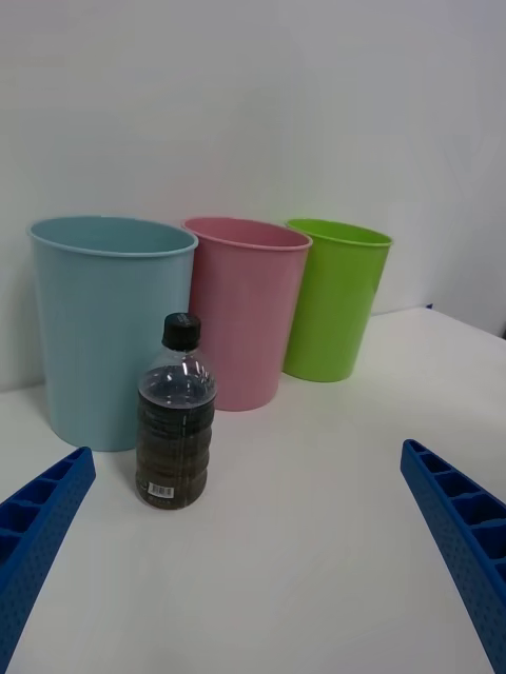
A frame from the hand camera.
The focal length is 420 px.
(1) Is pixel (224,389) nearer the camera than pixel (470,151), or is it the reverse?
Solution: Pixel (224,389)
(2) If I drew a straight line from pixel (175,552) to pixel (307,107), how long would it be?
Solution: 59.4 cm
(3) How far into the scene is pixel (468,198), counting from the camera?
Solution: 92.9 cm
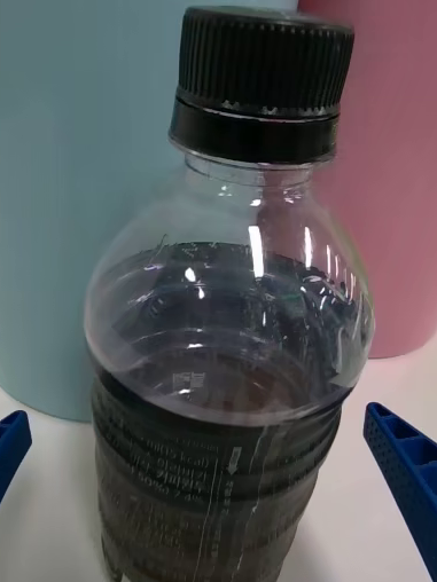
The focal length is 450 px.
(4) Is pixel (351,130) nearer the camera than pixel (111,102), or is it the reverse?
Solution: Pixel (111,102)
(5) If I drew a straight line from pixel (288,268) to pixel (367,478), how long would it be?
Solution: 16.4 cm
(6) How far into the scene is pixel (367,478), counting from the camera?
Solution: 21.5 cm
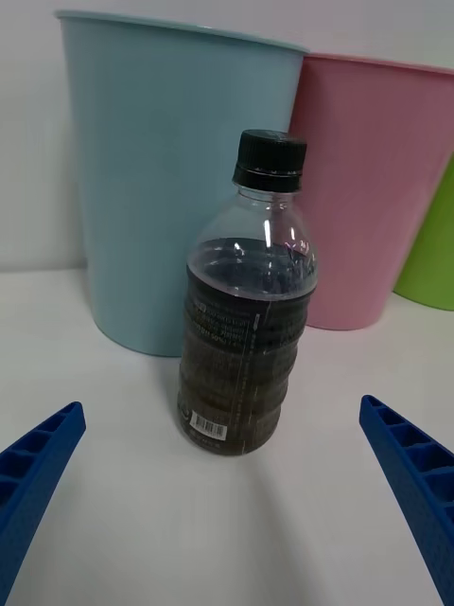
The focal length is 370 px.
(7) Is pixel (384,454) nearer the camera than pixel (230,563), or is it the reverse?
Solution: Pixel (384,454)
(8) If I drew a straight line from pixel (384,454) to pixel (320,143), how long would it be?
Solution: 23.9 cm
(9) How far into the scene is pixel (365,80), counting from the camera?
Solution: 25.3 cm
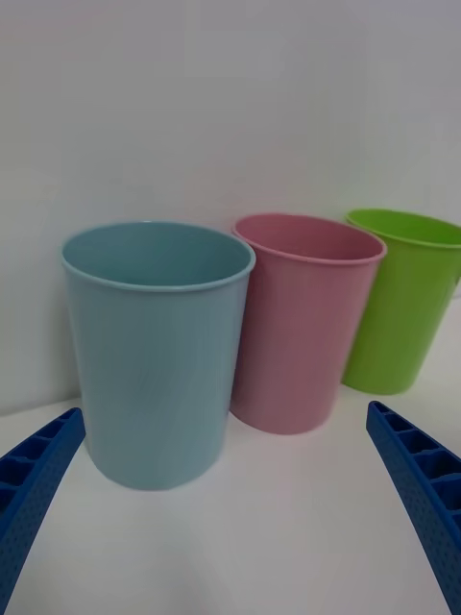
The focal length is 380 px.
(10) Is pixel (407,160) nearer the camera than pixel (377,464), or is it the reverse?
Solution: Pixel (377,464)
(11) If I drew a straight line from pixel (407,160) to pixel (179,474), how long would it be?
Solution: 52.7 cm
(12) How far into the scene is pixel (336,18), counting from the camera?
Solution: 40.6 cm
